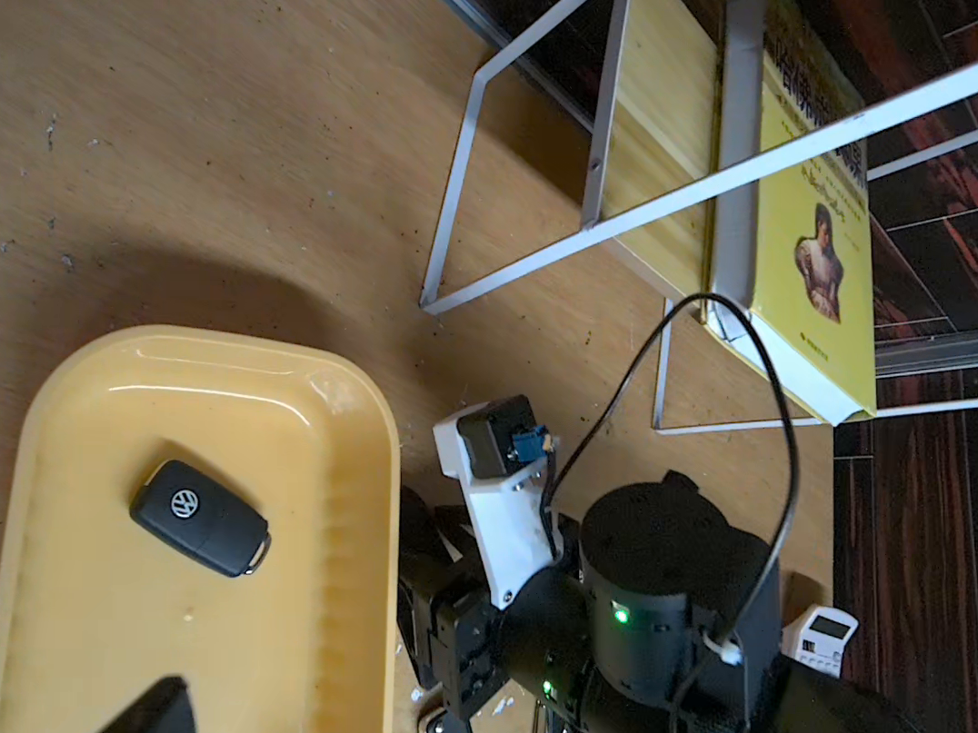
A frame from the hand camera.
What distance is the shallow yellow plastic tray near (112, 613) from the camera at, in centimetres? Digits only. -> 29.7
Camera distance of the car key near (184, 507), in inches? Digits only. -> 12.1
